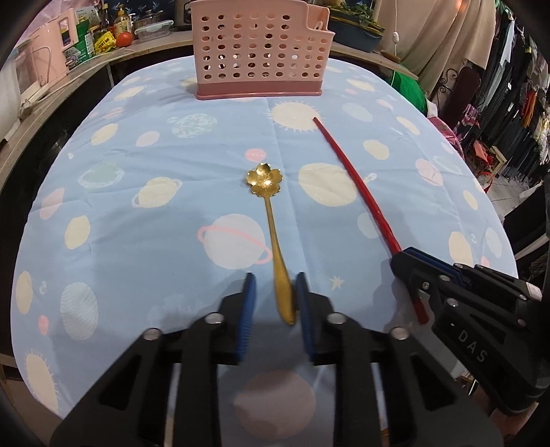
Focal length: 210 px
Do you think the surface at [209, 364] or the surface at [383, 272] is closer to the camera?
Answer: The surface at [209, 364].
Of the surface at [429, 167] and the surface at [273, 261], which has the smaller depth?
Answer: The surface at [273, 261].
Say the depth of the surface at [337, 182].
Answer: 178 mm.
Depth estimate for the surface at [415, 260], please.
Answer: 119 mm.
